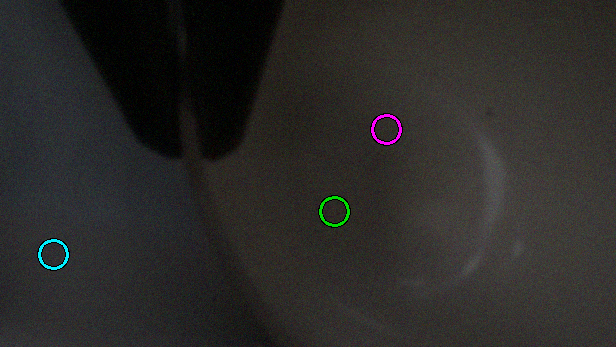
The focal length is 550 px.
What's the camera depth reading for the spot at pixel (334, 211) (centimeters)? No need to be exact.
18
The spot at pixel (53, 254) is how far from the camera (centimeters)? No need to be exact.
52
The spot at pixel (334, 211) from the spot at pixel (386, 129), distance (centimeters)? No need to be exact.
3
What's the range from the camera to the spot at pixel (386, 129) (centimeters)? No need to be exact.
19
